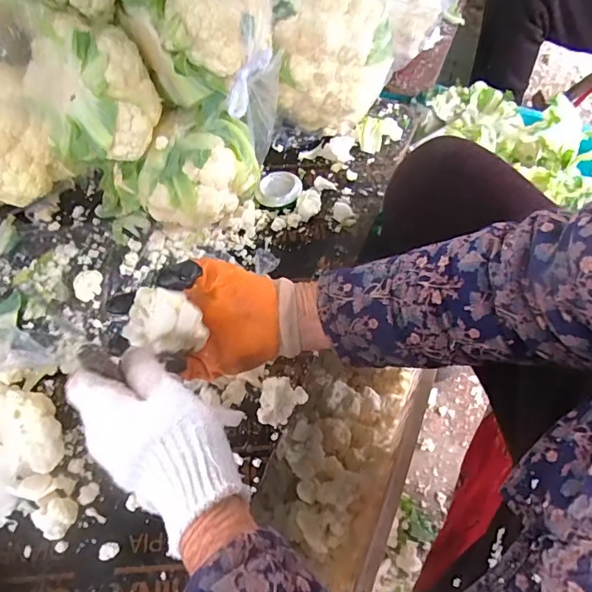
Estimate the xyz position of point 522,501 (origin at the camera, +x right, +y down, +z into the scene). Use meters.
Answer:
(0.167, 0.152, 0.347)

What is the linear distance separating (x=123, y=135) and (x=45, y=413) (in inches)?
10.87

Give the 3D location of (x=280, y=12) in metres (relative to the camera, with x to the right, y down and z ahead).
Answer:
(-0.019, -0.353, 0.585)

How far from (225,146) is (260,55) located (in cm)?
9.4

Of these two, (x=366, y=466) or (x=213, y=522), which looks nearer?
(x=213, y=522)

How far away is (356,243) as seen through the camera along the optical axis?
1.995 feet

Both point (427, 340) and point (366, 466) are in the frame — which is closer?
point (427, 340)

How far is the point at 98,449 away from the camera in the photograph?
0.316 metres

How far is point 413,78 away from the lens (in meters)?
0.773

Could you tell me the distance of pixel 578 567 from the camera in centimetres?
21.4

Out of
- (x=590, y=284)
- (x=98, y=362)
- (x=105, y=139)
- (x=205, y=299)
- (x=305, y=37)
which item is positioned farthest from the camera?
(x=305, y=37)

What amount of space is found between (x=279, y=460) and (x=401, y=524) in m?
0.255

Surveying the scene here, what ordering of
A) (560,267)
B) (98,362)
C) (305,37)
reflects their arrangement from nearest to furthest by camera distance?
(560,267)
(98,362)
(305,37)

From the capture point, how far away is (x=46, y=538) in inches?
16.26

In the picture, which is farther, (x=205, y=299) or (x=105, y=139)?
(x=105, y=139)

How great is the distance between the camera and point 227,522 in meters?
0.269

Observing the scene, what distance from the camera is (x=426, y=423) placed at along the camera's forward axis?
32.65 inches

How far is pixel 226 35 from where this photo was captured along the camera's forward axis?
433 mm

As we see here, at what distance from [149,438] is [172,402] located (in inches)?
1.01

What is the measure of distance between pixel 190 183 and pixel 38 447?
0.293m

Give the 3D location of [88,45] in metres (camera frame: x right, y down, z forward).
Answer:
(-0.192, -0.232, 0.434)

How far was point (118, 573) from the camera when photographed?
0.409m

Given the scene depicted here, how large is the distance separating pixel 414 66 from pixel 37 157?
1.981 ft
